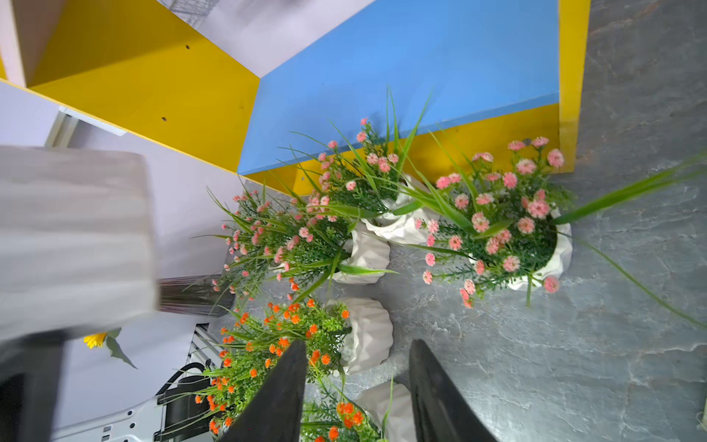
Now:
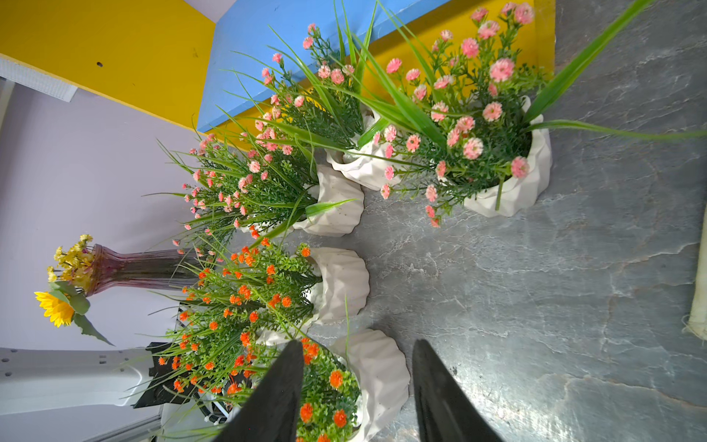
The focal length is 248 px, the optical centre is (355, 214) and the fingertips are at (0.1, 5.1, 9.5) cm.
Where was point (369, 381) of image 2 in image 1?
[396, 440]
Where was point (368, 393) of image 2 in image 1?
out of view
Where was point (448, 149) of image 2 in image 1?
[487, 254]
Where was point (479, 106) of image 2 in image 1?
[514, 217]
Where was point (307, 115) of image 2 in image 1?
[355, 194]
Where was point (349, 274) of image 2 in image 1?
[376, 328]
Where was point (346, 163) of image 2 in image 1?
[380, 226]
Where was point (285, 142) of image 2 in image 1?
[333, 213]
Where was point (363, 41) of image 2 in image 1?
[407, 136]
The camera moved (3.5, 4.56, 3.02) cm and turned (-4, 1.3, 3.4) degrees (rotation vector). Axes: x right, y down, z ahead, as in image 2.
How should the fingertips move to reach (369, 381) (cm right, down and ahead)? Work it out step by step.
Match in image 1: (396, 440)
Lens distortion: small
Without the rotation = (396, 440) rotated by (4, -1.3, -3.4) degrees = (400, 407)
Shift in x = 400 - 369 = 31 px
Pixels from centre = 400 - 355 = 45 px
Depth = (focal length * move right - pixels from centre * move ahead) / shift = (248 * 3.5 - 45 * 3.02) / 31 = (868 - 135.9) / 31 = 732.1 / 31 = 23.6 cm
Right of the camera ≈ 1.4 cm
Down from the camera ≈ 14.9 cm
Offset = (right, down, depth) - fingertips = (1.4, 14.9, 23.6) - (0.1, 5.1, 9.5) = (1.3, 9.8, 14.1) cm
Would closing now pinch that exact spot? no
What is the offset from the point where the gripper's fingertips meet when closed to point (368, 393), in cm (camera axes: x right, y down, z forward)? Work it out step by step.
Match in image 1: out of view, so can't triangulate
Estimated depth ≈ 22.9 cm
Right of the camera ≈ 1.2 cm
Down from the camera ≈ 15.5 cm
Offset = (right, down, depth) - fingertips = (1.2, 15.5, 22.9) - (0.1, 5.1, 9.5) = (1.1, 10.4, 13.4) cm
Would closing now pinch that exact spot? no
